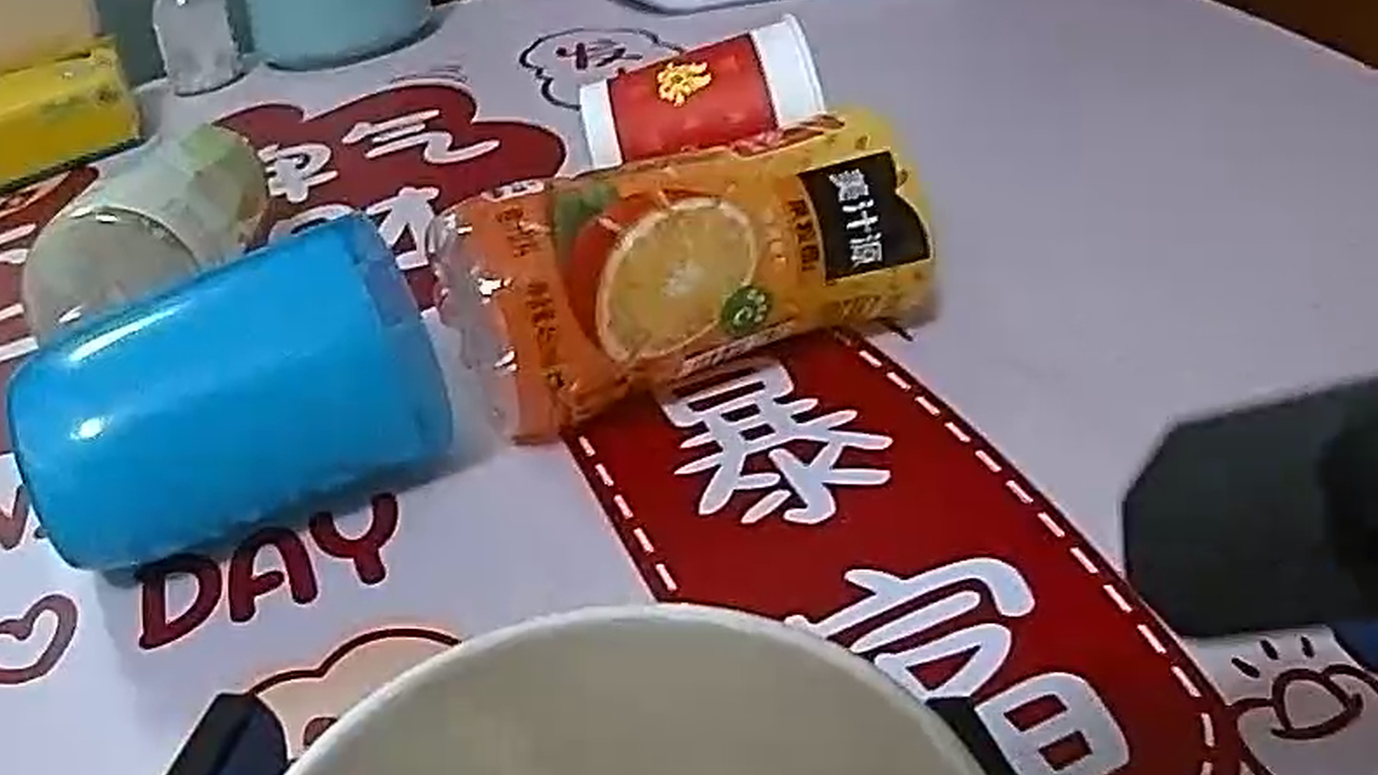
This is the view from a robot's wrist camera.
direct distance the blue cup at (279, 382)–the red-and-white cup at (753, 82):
18 centimetres
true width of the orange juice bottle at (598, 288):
5 centimetres
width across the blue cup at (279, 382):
6 centimetres
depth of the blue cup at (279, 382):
24 centimetres
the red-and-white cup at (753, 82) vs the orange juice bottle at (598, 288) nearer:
The orange juice bottle
